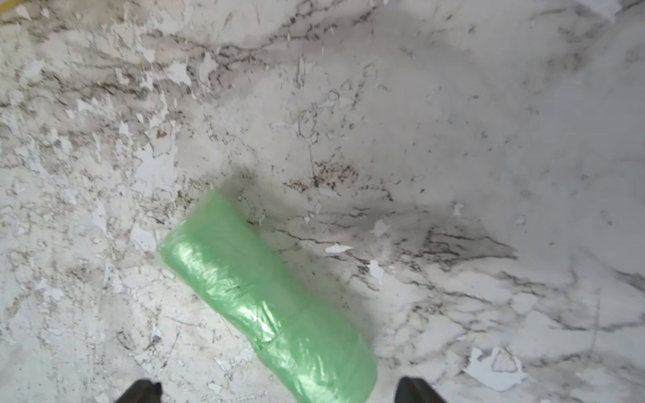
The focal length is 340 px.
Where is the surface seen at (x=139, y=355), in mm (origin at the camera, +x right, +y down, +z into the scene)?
(-104, 82, 178)

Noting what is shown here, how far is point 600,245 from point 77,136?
10.07 inches

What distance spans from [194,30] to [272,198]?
85mm

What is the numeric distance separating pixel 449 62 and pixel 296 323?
125 millimetres

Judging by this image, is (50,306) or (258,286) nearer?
(258,286)

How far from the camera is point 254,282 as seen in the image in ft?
0.463

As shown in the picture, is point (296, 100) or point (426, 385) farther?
point (296, 100)

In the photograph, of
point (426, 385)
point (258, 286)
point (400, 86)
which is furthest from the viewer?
point (400, 86)

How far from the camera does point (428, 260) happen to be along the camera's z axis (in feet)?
0.559

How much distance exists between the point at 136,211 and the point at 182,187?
2.9 centimetres

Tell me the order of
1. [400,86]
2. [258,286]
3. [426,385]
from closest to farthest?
1. [426,385]
2. [258,286]
3. [400,86]

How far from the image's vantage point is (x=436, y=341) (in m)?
0.174

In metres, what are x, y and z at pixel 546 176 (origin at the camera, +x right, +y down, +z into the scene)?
(0.095, -0.010, 0.166)

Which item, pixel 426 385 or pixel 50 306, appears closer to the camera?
pixel 426 385

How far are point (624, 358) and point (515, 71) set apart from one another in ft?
0.422

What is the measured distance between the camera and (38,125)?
166mm

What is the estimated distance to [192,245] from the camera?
0.137 m

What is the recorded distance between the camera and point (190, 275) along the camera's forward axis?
0.456 feet

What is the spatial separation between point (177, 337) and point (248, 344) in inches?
1.58

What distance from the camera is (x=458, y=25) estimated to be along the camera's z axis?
6.29 inches

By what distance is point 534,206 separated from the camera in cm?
16.7

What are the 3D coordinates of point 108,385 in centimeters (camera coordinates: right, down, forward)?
(-12.6, 10.1, 18.1)

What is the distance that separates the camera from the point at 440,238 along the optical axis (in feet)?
0.556
